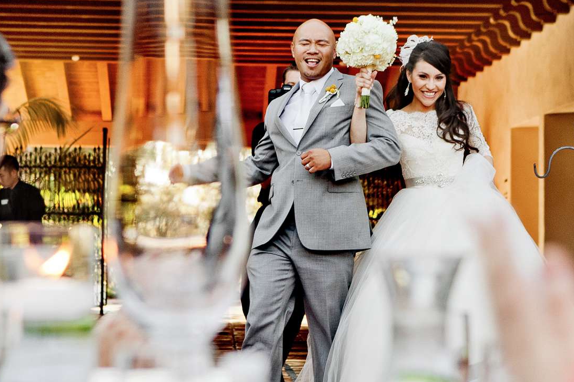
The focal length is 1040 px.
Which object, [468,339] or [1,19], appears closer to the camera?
[468,339]

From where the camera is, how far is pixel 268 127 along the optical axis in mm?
4530

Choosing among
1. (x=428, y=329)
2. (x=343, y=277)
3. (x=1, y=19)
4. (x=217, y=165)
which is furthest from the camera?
(x=1, y=19)

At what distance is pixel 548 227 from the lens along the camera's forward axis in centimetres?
1080

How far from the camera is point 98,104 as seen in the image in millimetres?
16782

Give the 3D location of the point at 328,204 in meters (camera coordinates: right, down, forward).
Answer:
(0.17, 0.05, 4.33)

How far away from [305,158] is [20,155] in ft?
34.1

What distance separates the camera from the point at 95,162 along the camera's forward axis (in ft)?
46.6

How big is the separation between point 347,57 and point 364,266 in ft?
3.32

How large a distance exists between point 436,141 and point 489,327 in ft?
5.24

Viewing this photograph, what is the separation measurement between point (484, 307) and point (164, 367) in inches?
111

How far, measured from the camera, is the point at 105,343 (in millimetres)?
1337

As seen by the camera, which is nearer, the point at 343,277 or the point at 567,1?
the point at 343,277

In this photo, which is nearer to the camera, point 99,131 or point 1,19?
point 1,19

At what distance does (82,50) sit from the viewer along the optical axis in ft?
37.5

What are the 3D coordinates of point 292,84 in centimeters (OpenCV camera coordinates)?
(3, -49, 479)

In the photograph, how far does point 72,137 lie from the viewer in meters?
17.3

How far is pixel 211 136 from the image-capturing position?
1023 millimetres

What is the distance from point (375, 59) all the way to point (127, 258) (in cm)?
386

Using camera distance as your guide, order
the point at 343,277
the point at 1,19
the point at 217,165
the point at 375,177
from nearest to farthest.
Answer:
the point at 217,165
the point at 343,277
the point at 1,19
the point at 375,177

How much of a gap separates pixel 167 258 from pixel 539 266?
3.40 metres

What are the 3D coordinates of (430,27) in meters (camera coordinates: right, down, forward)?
(1.40, -1.59, 10.00)

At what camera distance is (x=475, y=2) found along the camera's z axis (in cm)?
888
